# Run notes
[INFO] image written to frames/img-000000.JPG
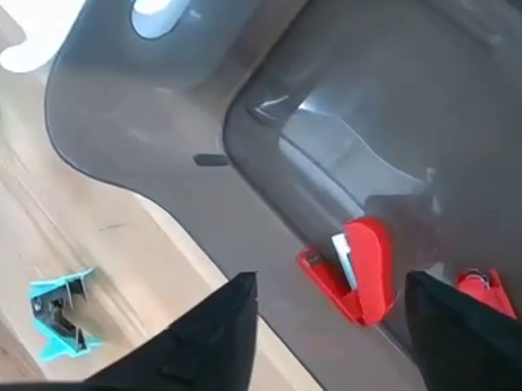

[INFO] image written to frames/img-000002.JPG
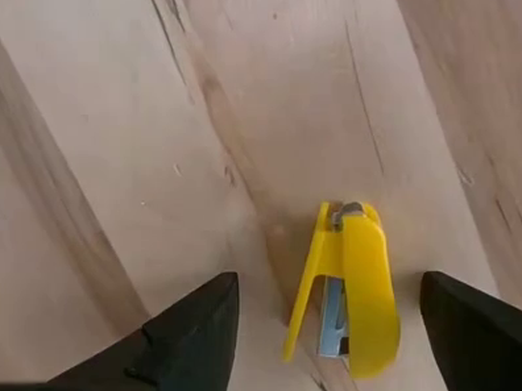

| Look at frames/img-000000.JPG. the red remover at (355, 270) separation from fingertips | 2 inches |
